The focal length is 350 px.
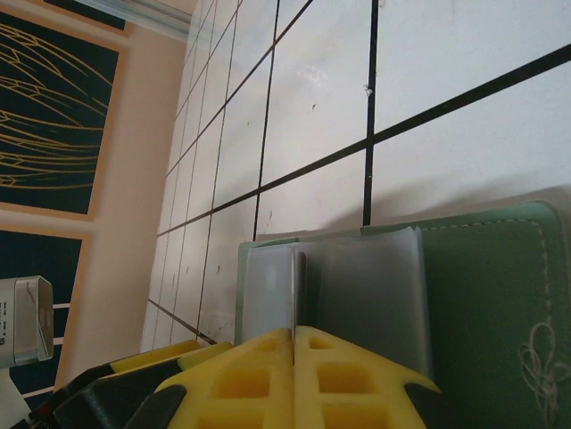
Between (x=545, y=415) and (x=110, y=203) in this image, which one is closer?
(x=545, y=415)

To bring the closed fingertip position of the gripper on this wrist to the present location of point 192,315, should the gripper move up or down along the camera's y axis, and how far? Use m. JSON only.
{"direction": "down", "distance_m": 0.051}

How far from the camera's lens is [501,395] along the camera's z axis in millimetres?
72

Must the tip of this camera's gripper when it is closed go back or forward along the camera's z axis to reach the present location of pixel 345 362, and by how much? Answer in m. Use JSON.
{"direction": "back", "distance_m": 0.022}

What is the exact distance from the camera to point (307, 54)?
186 millimetres

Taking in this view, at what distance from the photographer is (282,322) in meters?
0.136

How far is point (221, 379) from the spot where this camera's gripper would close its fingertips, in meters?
0.028

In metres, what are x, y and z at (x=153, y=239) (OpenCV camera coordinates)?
(-0.235, 0.039, 0.630)

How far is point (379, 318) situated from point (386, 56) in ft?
0.303

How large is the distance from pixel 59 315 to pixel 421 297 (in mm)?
634

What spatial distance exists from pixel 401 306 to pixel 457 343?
1.5 cm

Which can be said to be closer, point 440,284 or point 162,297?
point 440,284

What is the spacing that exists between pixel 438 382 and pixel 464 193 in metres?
0.048

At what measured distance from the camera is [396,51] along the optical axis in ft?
0.405

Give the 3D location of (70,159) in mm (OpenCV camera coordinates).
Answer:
(-365, -99, 594)

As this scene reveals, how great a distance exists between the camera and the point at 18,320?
0.167 metres

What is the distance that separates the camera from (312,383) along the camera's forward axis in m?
0.064

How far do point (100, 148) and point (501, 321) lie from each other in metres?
0.671

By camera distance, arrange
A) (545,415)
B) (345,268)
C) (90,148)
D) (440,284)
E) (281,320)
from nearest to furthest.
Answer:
(545,415) < (440,284) < (345,268) < (281,320) < (90,148)

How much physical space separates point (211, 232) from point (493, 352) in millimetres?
245

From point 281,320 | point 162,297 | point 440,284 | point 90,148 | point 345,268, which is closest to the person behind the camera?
point 440,284

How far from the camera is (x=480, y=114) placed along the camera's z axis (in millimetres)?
90

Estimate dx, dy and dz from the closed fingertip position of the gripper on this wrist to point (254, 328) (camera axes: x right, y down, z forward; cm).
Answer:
(-1.6, 1.5, 6.5)

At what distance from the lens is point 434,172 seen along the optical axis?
10.1 cm

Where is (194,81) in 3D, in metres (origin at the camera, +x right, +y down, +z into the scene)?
(-0.128, -0.191, 0.493)

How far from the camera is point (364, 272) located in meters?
0.104
